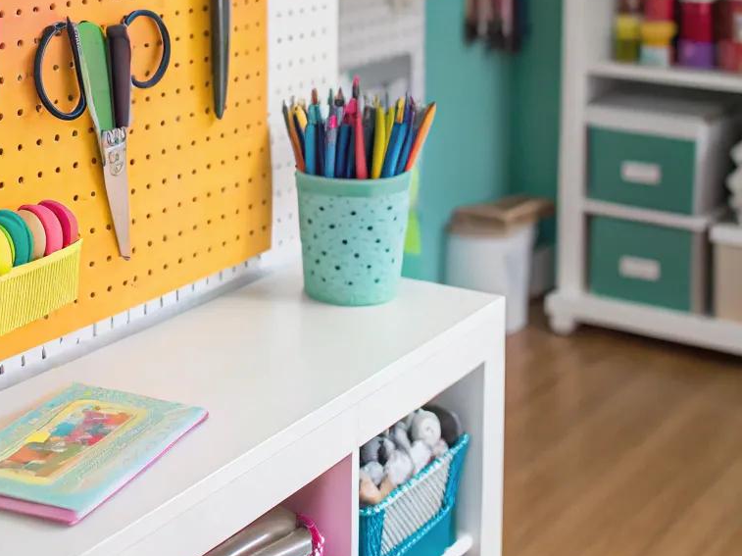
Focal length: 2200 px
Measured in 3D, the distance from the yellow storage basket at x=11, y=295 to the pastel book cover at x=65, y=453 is 0.13 m.
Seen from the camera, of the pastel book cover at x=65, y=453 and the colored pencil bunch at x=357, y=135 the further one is the colored pencil bunch.
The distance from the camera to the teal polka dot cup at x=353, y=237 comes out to 1.84 m.
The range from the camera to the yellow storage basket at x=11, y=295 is 1.59 m.
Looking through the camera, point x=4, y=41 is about 1.64 m away.
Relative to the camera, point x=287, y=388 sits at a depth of 1.66 m.
